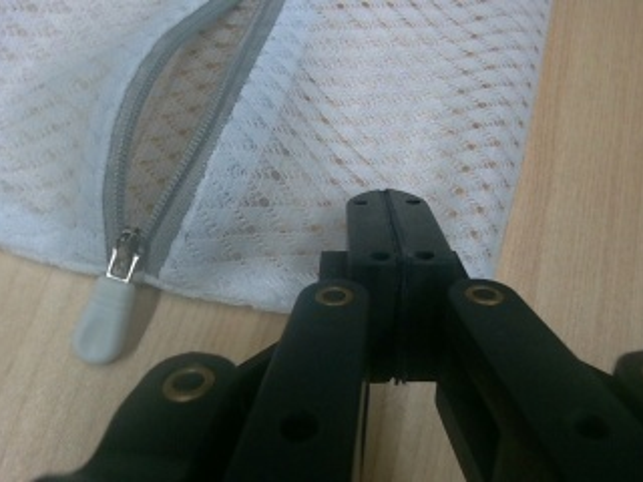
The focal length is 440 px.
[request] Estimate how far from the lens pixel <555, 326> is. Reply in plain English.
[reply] Pixel <555, 326> is at a depth of 110 millimeters.
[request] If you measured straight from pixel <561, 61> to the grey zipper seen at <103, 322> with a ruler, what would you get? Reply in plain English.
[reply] A straight line from pixel <561, 61> to the grey zipper seen at <103, 322> would be 148 millimeters long.
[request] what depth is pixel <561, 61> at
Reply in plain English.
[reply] Pixel <561, 61> has a depth from the camera of 131 millimeters.
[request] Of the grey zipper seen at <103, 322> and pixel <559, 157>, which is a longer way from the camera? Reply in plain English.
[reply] Checking the grey zipper seen at <103, 322> against pixel <559, 157>, the farther from the camera turns out to be pixel <559, 157>.
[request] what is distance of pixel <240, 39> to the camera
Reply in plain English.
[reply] The camera sees pixel <240, 39> at a depth of 121 millimeters.
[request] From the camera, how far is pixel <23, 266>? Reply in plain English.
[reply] The range from the camera to pixel <23, 266> is 105 millimeters.
